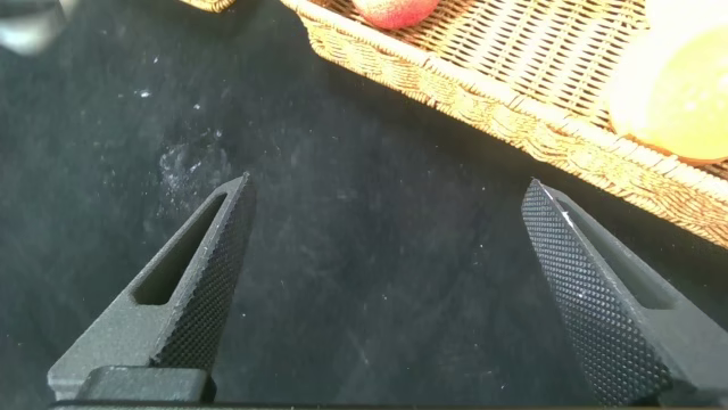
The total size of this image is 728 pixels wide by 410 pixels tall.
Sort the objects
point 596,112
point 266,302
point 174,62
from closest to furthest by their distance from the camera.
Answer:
point 596,112
point 266,302
point 174,62

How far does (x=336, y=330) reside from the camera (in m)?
0.27

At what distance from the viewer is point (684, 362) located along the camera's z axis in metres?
0.06

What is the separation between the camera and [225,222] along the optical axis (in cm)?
10.0

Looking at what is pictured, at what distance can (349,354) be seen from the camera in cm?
26.6

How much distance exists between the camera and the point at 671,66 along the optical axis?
18.8 centimetres

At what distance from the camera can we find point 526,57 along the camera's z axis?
0.855 feet

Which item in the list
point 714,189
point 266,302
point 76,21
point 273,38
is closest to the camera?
point 714,189

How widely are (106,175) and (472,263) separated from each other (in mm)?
345

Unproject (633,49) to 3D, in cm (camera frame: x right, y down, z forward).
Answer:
(15.1, -8.8, 20.3)

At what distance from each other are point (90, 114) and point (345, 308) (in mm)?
330

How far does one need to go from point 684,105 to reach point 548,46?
101mm

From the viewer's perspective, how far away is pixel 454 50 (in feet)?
0.90

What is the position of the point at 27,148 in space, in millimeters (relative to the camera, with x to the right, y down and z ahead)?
(-354, -63, 388)

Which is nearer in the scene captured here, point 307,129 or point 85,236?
point 307,129

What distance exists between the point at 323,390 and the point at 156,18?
386 millimetres

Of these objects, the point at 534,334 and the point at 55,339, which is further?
the point at 55,339

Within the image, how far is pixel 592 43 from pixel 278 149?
0.799 ft

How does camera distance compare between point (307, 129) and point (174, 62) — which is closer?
point (307, 129)

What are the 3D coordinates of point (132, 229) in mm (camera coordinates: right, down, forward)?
(-209, 19, 336)

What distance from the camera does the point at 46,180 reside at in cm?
37.4

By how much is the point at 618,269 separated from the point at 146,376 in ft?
0.33

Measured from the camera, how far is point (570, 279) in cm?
9.6
